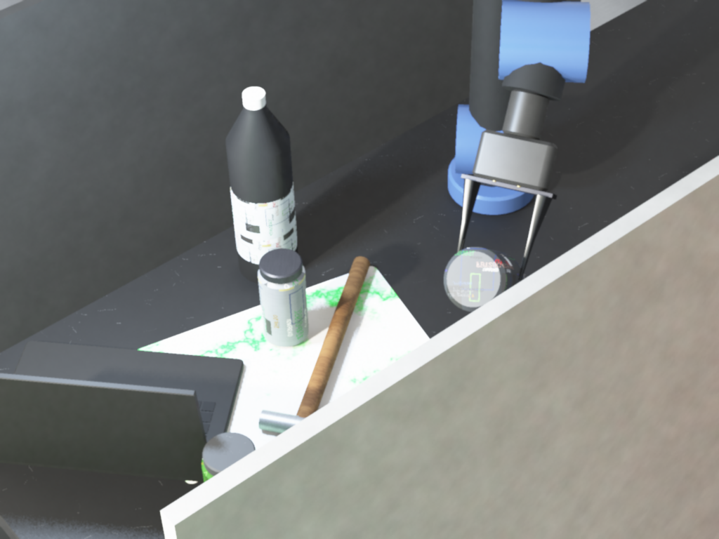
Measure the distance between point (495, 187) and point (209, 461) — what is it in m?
0.719

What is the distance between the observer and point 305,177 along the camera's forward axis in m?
2.775

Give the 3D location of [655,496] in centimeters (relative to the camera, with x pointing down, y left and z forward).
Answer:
(29.4, -38.3, 191.4)

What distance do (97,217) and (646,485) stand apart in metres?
1.064

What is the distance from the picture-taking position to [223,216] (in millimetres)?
2681

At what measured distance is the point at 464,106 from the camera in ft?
7.277

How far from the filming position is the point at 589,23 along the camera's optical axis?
6.145 ft

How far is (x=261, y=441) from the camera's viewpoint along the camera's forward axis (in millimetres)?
1933

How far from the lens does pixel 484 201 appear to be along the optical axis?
2227mm

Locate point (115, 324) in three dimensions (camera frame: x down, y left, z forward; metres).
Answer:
(0.078, 0.346, 2.096)

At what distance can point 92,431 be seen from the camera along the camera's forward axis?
1.824 metres

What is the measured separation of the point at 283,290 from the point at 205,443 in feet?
0.853

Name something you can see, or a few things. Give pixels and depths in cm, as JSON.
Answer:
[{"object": "jar", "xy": [479, 276], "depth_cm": 188.2}]

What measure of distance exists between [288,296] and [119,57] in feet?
1.878

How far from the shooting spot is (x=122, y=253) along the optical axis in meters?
2.559

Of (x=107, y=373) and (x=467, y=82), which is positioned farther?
(x=467, y=82)

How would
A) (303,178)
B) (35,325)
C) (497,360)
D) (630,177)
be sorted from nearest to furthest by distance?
(497,360) < (630,177) < (35,325) < (303,178)

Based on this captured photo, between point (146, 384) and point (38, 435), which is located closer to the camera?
point (38, 435)
